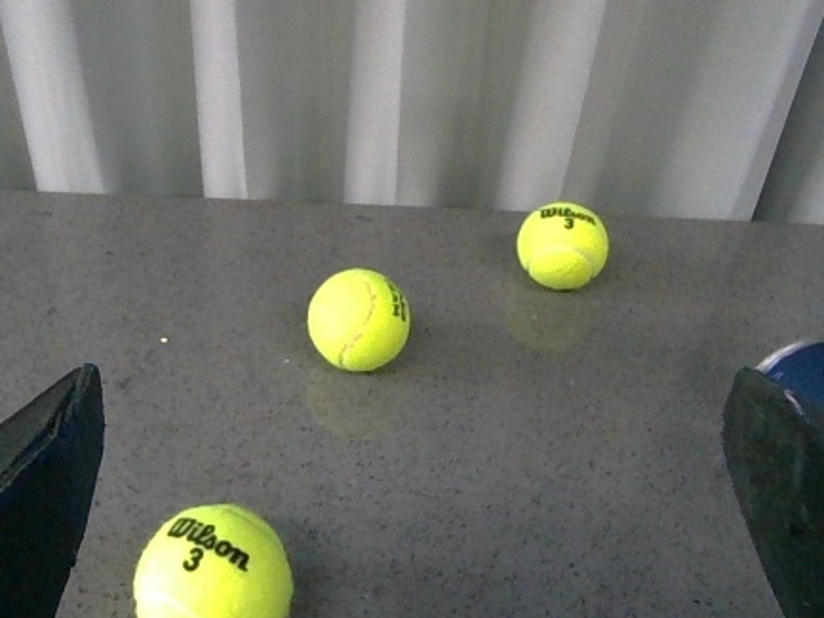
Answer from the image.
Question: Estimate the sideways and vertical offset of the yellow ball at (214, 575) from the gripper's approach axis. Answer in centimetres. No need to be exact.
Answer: 6 centimetres to the left / 21 centimetres down.

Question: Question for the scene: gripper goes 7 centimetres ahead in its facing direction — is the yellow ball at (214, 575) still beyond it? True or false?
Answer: True.

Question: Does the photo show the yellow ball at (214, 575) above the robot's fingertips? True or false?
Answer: False.

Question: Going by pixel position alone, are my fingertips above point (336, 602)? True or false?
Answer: True.

